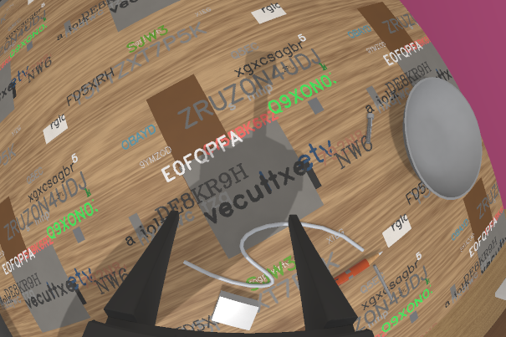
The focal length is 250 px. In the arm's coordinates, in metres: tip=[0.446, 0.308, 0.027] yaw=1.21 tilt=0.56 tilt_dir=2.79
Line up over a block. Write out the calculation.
Block: pixel (235, 310)
Going straight down, the gripper lands at: (234, 206)
Offset right in the picture ≈ 0.004 m
Offset up in the picture ≈ -0.116 m
Picture right, in the arm's axes = (cos(yaw), sin(yaw)) = (cos(1.21), sin(1.21)) = (0.353, 0.936)
Picture up, in the arm's axes = (-sin(yaw), cos(yaw)) = (-0.936, 0.353)
Move = offset right · picture right + offset up · picture up = 0.004 · (0.353, 0.936) + (-0.116) · (-0.936, 0.353) = (0.110, -0.037) m
Target = tip + move = (0.446, 0.308) + (0.110, -0.037) = (0.556, 0.271) m
Length of the move = √(0.110² + (-0.037)²) = 0.116 m
Lined up before moving (within 0.02 m)? 0.116 ≥ 0.02, so no
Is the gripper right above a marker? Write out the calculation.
Marker: pixel (355, 269)
Going straight down, the gripper lands at: (234, 206)
Offset right in the picture ≈ 0.144 m
Offset up in the picture ≈ -0.075 m
Picture right, in the arm's axes = (cos(yaw), sin(yaw)) = (cos(1.21), sin(1.21)) = (0.353, 0.936)
Picture up, in the arm's axes = (-sin(yaw), cos(yaw)) = (-0.936, 0.353)
Move = offset right · picture right + offset up · picture up = 0.144 · (0.353, 0.936) + (-0.075) · (-0.936, 0.353) = (0.121, 0.108) m
Target = tip + move = (0.446, 0.308) + (0.121, 0.108) = (0.567, 0.416) m
Length of the move = √(0.121² + 0.108²) = 0.162 m
Lined up (within 0.02 m)? 0.162 ≥ 0.02, so no
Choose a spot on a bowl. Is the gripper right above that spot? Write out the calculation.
Bowl: pixel (442, 138)
Going straight down, the gripper lands at: (234, 206)
Offset right in the picture ≈ 0.298 m
Offset up in the picture ≈ 0.091 m
Picture right, in the arm's axes = (cos(yaw), sin(yaw)) = (cos(1.21), sin(1.21)) = (0.353, 0.936)
Picture up, in the arm's axes = (-sin(yaw), cos(yaw)) = (-0.936, 0.353)
Move = offset right · picture right + offset up · picture up = 0.298 · (0.353, 0.936) + 0.091 · (-0.936, 0.353) = (0.020, 0.311) m
Target = tip + move = (0.446, 0.308) + (0.020, 0.311) = (0.466, 0.619) m
Length of the move = √(0.020² + 0.311²) = 0.312 m
Lined up (within 0.02 m)? 0.312 ≥ 0.02, so no
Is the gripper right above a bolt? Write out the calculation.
Bolt: pixel (369, 127)
Going straight down, the gripper lands at: (234, 206)
Offset right in the picture ≈ 0.163 m
Offset up in the picture ≈ 0.096 m
Picture right, in the arm's axes = (cos(yaw), sin(yaw)) = (cos(1.21), sin(1.21)) = (0.353, 0.936)
Picture up, in the arm's axes = (-sin(yaw), cos(yaw)) = (-0.936, 0.353)
Move = offset right · picture right + offset up · picture up = 0.163 · (0.353, 0.936) + 0.096 · (-0.936, 0.353) = (-0.032, 0.186) m
Target = tip + move = (0.446, 0.308) + (-0.032, 0.186) = (0.414, 0.494) m
Length of the move = √((-0.032)² + 0.186²) = 0.189 m
Lined up (within 0.02 m)? 0.189 ≥ 0.02, so no
